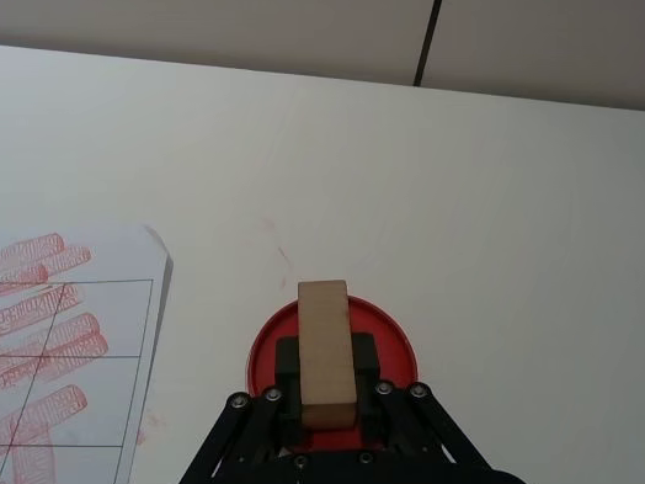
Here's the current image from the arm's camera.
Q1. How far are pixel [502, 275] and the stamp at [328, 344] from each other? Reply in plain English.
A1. From pixel [502, 275] to the stamp at [328, 344] it is 130 mm.

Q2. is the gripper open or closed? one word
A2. closed

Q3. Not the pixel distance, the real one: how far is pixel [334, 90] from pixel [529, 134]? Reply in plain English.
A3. The distance from pixel [334, 90] to pixel [529, 134] is 128 mm.

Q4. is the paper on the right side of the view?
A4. no, it's on the left

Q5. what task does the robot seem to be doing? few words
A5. stamping paper with red ink

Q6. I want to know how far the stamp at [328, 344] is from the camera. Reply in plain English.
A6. In this image, the depth of the stamp at [328, 344] is roughly 161 mm.

